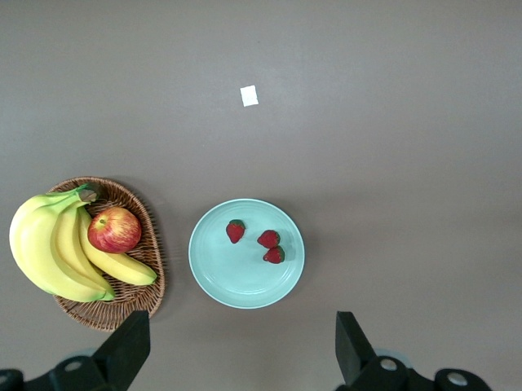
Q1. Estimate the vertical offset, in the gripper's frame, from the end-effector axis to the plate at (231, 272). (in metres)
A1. For the arm to point straight at the plate at (231, 272), its up/down shift in the gripper's own frame is 0.105 m down.

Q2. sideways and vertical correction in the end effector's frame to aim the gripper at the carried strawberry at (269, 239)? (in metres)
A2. Move the gripper 0.020 m to the right and 0.037 m down.

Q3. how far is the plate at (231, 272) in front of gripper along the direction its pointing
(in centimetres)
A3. Still 39.6 cm.

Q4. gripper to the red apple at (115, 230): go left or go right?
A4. I'd say left.

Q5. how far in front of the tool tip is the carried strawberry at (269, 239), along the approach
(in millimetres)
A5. Looks like 360 mm.

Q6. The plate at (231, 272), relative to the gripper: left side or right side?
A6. I'd say left.

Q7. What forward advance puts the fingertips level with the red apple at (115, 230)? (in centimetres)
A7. Close to 32.0 cm.

